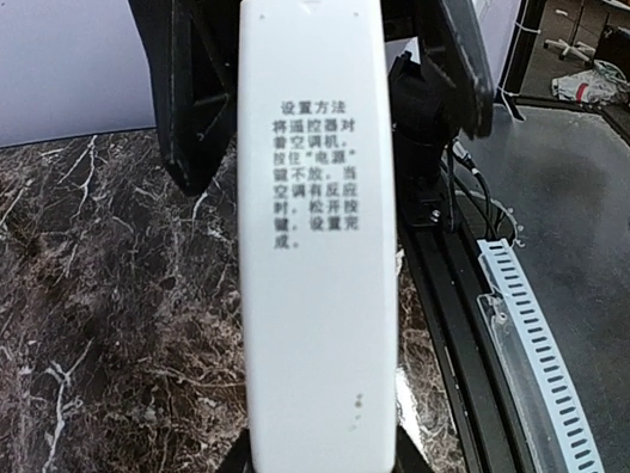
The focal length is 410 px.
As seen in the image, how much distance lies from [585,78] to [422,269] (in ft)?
10.438

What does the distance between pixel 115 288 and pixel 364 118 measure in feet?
1.228

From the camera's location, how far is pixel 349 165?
72 millimetres

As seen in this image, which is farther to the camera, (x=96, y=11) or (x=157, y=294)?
(x=96, y=11)

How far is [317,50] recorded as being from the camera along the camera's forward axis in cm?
7.2

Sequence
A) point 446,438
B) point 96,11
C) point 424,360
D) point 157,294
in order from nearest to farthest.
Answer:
point 446,438
point 424,360
point 157,294
point 96,11

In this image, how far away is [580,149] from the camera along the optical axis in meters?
0.584

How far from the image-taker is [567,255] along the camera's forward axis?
0.421m

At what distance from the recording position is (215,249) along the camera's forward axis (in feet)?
1.368

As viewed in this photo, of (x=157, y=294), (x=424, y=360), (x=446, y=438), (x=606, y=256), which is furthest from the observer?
(x=606, y=256)

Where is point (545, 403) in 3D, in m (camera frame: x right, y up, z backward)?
(0.202, -0.147, -0.301)

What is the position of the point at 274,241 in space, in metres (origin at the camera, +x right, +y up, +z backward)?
(-0.007, -0.001, -0.072)

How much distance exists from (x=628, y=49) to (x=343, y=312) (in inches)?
146.19

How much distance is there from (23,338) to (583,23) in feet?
14.630

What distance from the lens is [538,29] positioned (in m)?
0.558

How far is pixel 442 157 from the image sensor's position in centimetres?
47.9

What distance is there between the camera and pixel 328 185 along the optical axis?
7.2cm

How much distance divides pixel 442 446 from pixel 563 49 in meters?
3.898

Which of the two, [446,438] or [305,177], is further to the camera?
[446,438]

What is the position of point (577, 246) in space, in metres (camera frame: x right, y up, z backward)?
(0.322, -0.014, -0.432)

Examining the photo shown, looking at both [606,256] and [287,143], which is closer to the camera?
[287,143]

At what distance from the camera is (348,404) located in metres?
0.072

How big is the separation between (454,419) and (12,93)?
810 mm
